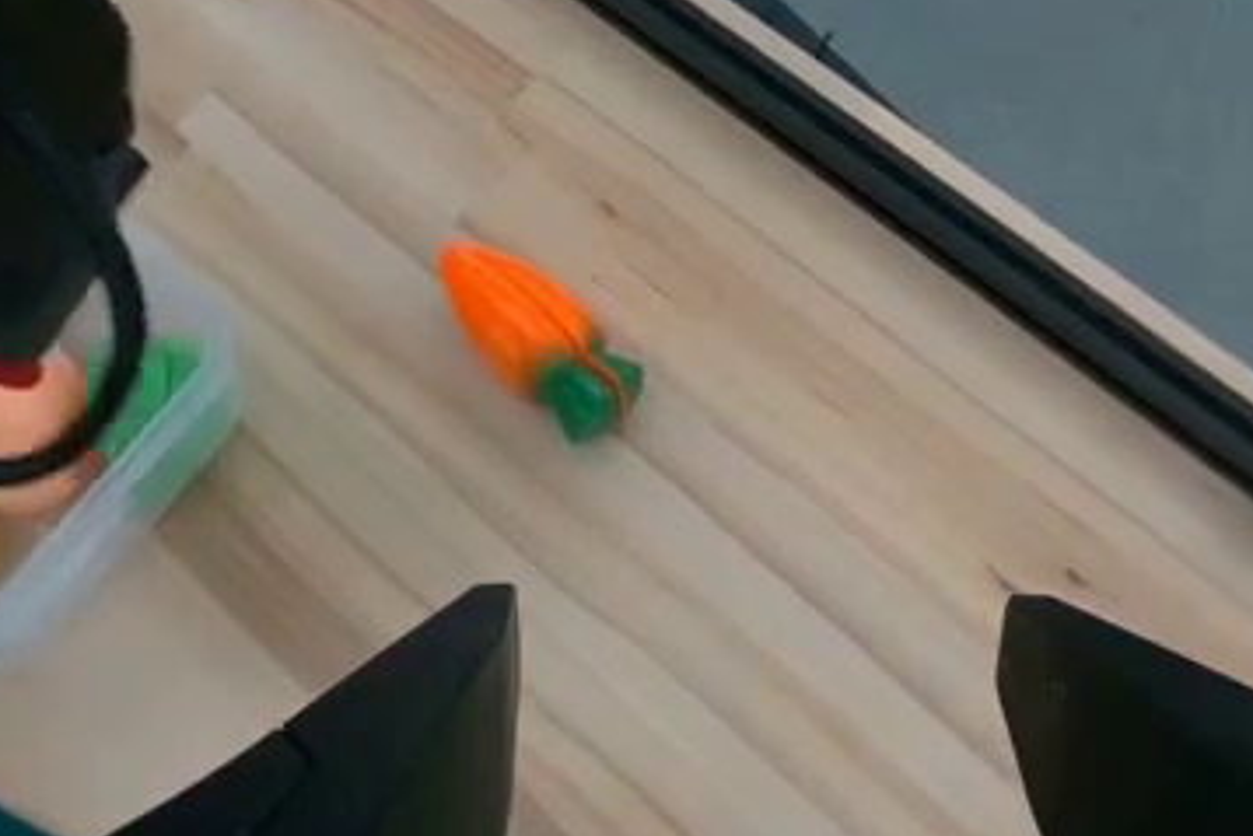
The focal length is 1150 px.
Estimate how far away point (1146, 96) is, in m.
1.359
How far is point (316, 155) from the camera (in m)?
0.472
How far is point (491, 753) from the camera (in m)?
0.089
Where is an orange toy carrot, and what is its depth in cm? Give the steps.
Location: (533, 334)
Opposite edges: (448, 248), (621, 421)
Size in the image = √((621 − 448)² + (421 − 248)²) = 245 px
Actual size ≈ 9.3 cm
Depth = focal length × actual size ÷ size in the image = 1150 × 9.3 ÷ 245 = 43.7 cm
